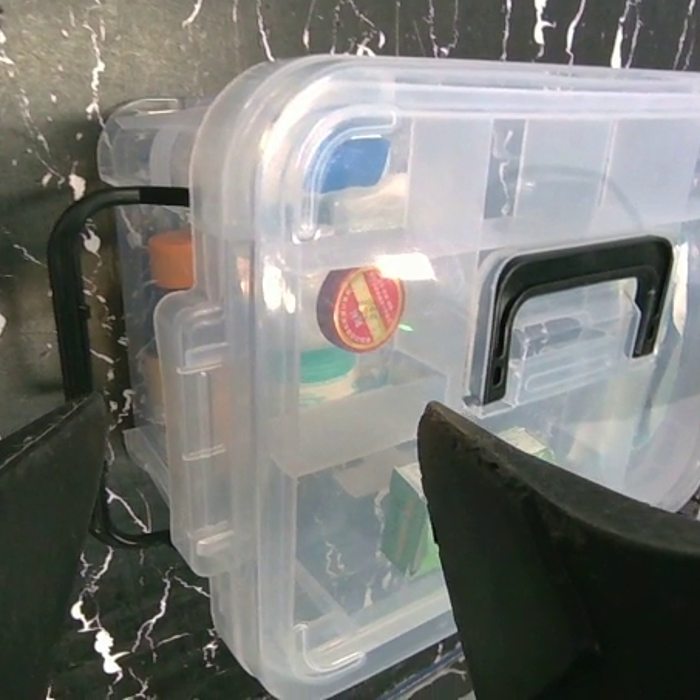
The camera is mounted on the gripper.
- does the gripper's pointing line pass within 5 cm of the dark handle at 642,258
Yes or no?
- no
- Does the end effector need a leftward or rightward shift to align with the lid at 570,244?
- Right, judging by the image.
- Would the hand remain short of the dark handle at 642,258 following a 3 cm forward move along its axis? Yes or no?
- yes
